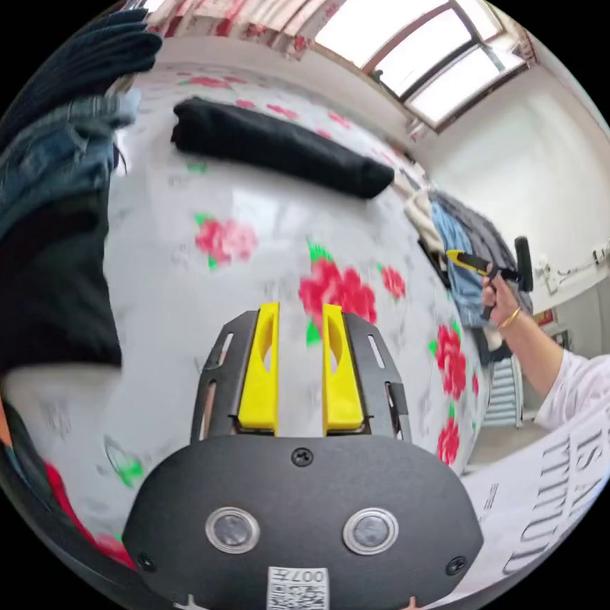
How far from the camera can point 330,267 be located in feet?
0.965

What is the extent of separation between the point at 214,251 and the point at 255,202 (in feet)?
0.381

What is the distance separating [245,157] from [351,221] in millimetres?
240

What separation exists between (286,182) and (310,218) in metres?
0.097

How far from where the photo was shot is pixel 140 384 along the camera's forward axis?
0.423ft

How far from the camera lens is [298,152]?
0.964 ft

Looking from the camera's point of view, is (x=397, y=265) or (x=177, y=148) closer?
(x=177, y=148)

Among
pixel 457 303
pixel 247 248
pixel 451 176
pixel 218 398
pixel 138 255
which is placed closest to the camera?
pixel 218 398

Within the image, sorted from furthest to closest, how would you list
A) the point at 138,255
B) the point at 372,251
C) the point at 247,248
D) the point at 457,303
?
the point at 457,303 > the point at 372,251 > the point at 247,248 > the point at 138,255

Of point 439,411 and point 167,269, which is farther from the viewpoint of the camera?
point 439,411

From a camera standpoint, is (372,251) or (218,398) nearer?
(218,398)

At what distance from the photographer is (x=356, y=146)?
0.679 m

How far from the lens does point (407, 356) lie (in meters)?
0.304

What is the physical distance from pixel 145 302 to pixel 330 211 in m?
0.342

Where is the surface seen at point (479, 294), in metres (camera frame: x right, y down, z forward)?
(0.570, -0.035, 0.488)

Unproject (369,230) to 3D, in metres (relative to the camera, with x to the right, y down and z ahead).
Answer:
(0.141, -0.163, 0.400)

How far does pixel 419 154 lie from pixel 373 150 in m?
1.180

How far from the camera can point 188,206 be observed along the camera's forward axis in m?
0.219

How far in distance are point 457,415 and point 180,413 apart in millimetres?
523

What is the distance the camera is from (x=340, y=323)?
10.2 centimetres

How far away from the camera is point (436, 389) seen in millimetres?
313

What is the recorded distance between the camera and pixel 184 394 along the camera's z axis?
0.481 ft

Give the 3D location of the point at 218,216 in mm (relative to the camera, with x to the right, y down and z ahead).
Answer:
(-117, -119, 235)
